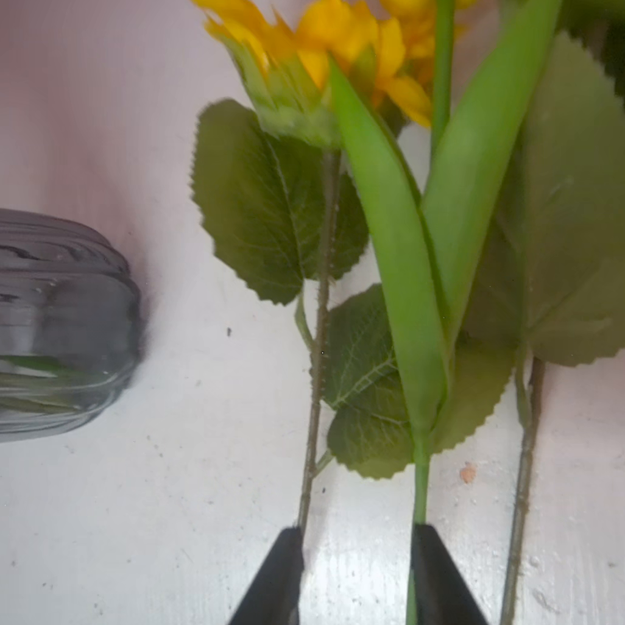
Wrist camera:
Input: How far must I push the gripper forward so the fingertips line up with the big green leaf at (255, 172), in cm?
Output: approx. 9.4cm
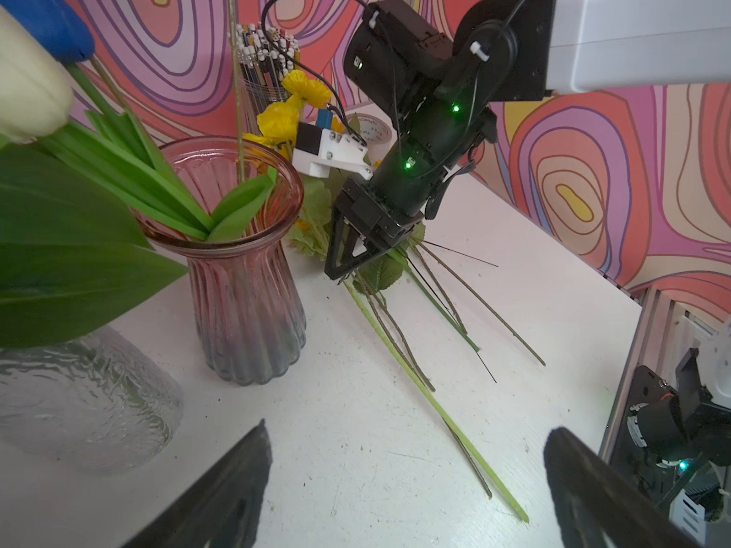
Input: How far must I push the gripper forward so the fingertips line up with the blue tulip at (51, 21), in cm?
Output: approx. 9.0cm
